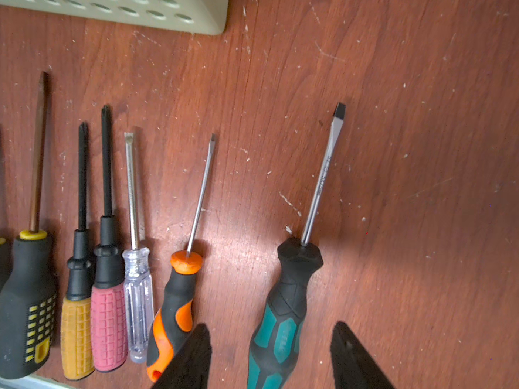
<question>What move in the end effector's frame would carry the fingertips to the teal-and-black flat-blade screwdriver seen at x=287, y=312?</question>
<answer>0.005 meters to the right, then 0.030 meters down, then 0.037 meters forward.</answer>
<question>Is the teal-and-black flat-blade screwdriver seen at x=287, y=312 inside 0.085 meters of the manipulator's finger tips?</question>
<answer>Yes.</answer>
